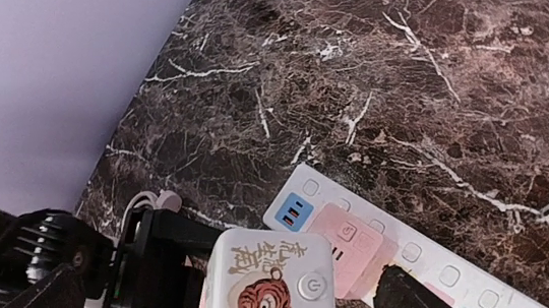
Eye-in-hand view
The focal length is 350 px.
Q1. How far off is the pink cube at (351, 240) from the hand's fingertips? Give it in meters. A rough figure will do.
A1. The separation between the fingertips and the pink cube at (351, 240) measures 0.18 meters.

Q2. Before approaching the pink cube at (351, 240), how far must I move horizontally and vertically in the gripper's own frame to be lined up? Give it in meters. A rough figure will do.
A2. Aligning the claw with the pink cube at (351, 240) in the tool frame takes 0.09 meters to the right and 0.10 meters down.

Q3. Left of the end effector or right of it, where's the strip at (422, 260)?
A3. The lateral correction needed for the strip at (422, 260) is to the right.

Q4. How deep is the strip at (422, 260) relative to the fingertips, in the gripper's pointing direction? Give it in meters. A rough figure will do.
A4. Looking down the gripper's axis, the fingertips are behind the strip at (422, 260) by 0.11 meters.

